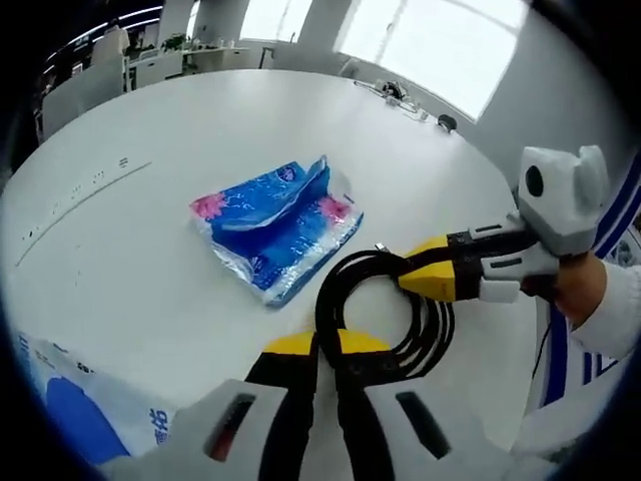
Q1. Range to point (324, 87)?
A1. 0.611 m.

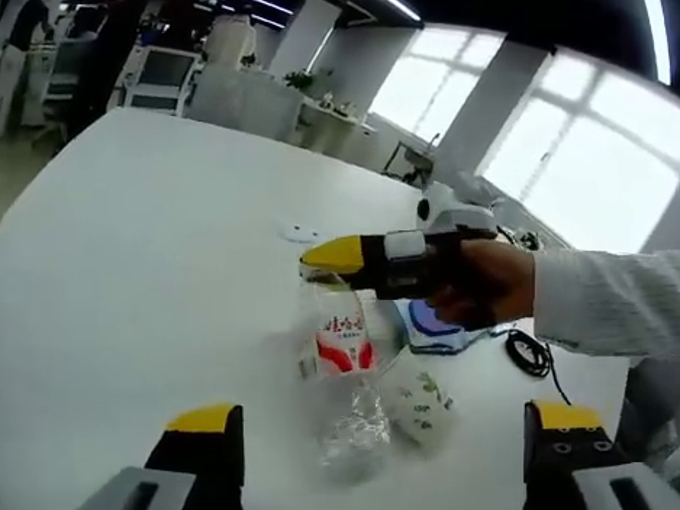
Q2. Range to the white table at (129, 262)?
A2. 0.280 m.

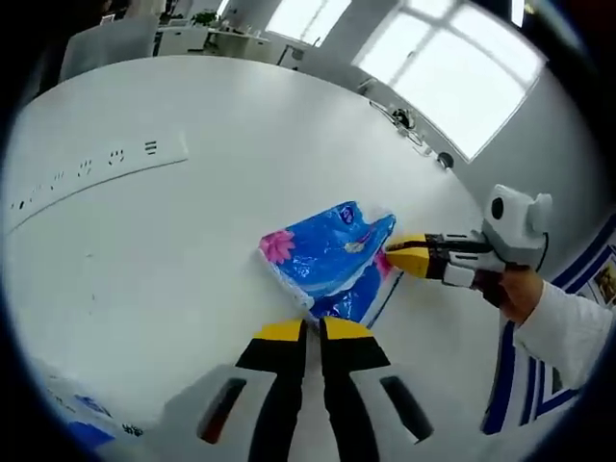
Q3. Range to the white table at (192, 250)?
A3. 0.125 m.

